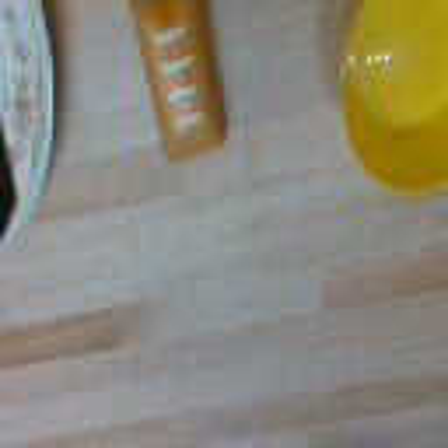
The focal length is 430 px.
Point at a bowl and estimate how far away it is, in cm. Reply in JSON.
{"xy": [400, 96], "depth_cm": 33.8}
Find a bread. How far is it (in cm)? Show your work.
Location: (180, 75)
Edge pixels: (147, 82), (216, 67)
Apparent span = sqrt((216 - 147)^2 + (82 - 67)^2) = 71 px
Real span ≈ 5.1 cm
Distance = focal length * real span / apparent span = 430 * 5.1 / 71 = 30.9 cm
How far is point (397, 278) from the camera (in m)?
0.390
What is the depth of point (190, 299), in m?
0.402
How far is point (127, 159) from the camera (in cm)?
35.7
